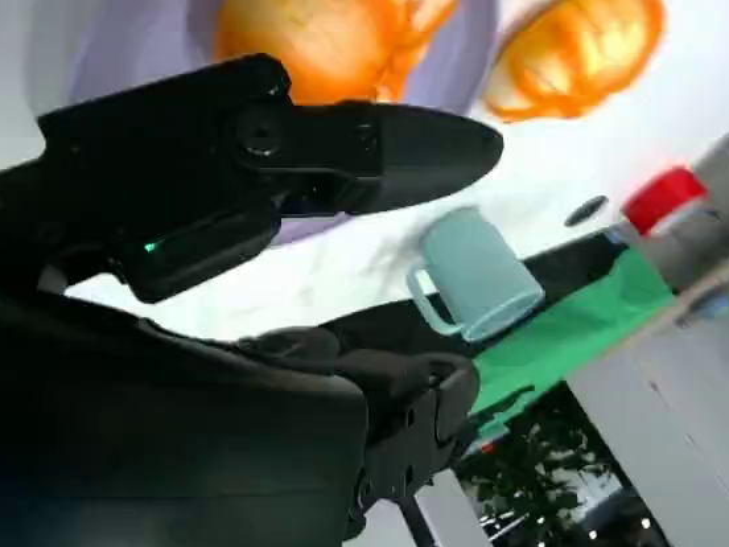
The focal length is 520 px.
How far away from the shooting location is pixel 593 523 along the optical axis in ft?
13.45

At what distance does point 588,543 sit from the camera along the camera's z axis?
4.07 metres

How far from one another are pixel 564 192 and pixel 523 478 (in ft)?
13.14

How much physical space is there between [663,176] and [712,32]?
0.839 ft

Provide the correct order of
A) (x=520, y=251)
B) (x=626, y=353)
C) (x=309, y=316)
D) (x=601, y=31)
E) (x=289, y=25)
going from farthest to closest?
1. (x=626, y=353)
2. (x=520, y=251)
3. (x=309, y=316)
4. (x=601, y=31)
5. (x=289, y=25)

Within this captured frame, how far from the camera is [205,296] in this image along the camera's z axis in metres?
0.38

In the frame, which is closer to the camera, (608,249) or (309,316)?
(309,316)

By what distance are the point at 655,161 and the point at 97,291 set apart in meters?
0.57

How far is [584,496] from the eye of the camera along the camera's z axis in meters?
4.00

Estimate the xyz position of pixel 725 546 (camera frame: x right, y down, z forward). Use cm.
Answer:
(154.6, 117.1, 217.0)

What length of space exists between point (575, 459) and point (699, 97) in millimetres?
4097

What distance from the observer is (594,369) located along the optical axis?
2490mm

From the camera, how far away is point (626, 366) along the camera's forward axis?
2.34 metres

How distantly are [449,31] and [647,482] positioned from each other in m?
2.76

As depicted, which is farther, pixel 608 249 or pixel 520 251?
pixel 608 249

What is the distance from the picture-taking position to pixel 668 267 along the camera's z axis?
1.85 meters

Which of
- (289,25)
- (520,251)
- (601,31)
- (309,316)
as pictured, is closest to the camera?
(289,25)

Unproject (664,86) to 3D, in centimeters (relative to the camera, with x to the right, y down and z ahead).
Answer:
(25.4, -15.9, 42.8)

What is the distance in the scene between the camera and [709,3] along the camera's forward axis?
1.160ft

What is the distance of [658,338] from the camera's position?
2360 mm

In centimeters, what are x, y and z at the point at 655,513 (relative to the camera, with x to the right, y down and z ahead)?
(138.3, 114.2, 241.4)

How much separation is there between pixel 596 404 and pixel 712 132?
226.1 cm

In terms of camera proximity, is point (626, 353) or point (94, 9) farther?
point (626, 353)
